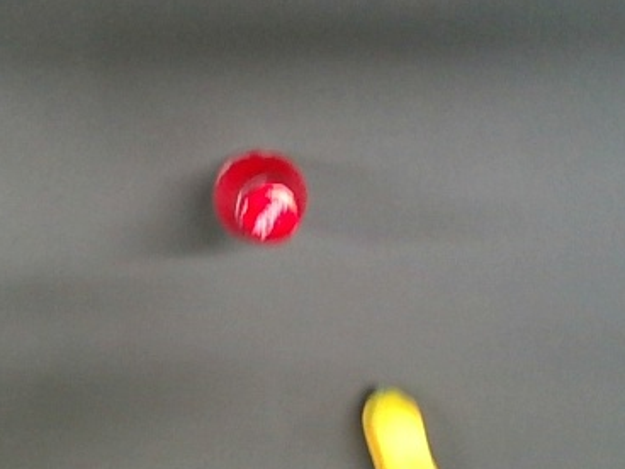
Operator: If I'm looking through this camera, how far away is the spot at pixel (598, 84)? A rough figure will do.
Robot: 496 mm.
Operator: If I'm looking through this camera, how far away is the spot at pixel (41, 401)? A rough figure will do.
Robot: 463 mm.
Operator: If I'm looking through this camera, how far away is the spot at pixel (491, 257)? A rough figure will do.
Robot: 502 mm.
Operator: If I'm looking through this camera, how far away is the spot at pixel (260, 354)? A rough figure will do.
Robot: 484 mm.
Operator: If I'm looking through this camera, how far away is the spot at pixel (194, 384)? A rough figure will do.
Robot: 479 mm.
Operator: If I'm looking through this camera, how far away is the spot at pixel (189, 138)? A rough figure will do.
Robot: 454 mm.
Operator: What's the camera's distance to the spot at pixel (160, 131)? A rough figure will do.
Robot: 451 mm.
